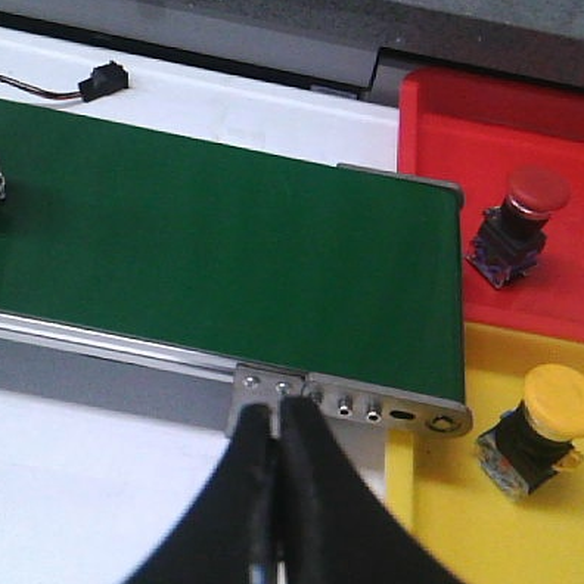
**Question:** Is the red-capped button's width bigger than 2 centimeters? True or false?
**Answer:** True.

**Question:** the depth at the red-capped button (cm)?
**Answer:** 43.5 centimeters.

